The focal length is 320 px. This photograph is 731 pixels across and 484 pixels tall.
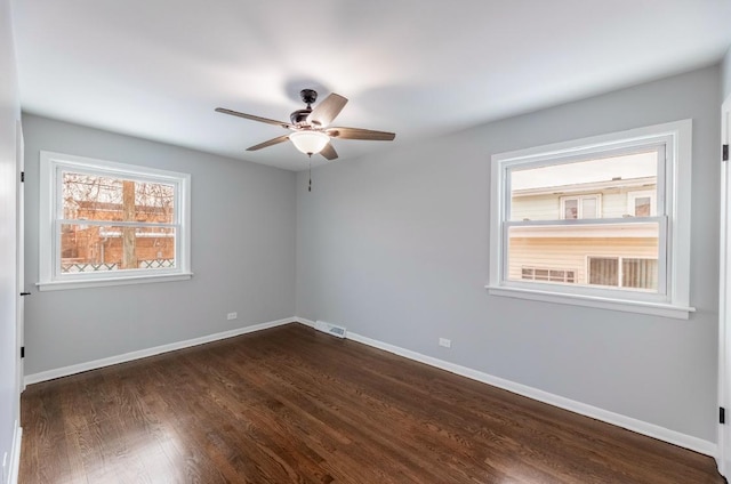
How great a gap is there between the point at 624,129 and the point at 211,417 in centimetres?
388

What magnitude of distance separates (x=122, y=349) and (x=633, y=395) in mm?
4855

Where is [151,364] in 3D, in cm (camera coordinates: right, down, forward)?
(-235, 135, 352)

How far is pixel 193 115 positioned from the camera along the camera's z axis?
300cm

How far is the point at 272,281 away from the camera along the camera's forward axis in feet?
16.6

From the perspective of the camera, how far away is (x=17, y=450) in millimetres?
1974

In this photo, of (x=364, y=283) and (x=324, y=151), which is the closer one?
(x=324, y=151)

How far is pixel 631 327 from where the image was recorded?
241cm

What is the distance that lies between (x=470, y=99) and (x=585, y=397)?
2.60m

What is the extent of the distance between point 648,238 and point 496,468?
2.01 meters

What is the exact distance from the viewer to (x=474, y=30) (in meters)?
1.78

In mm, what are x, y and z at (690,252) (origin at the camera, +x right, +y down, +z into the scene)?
(2208, 74, 2178)

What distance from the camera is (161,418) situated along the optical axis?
2.50 m

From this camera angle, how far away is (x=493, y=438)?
228 cm

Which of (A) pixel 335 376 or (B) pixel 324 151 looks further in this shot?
(A) pixel 335 376

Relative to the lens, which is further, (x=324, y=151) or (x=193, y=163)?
(x=193, y=163)

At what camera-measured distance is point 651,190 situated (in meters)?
2.44

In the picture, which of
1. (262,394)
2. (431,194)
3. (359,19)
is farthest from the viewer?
(431,194)

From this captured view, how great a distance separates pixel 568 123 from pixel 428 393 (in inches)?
105

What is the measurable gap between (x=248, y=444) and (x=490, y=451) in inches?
64.5

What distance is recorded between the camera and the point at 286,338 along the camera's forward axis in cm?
448

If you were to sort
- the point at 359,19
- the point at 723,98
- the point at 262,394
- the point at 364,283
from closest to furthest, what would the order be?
the point at 359,19 < the point at 723,98 < the point at 262,394 < the point at 364,283

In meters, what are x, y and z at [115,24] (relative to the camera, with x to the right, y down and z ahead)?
(-1.37, -1.19, 1.75)
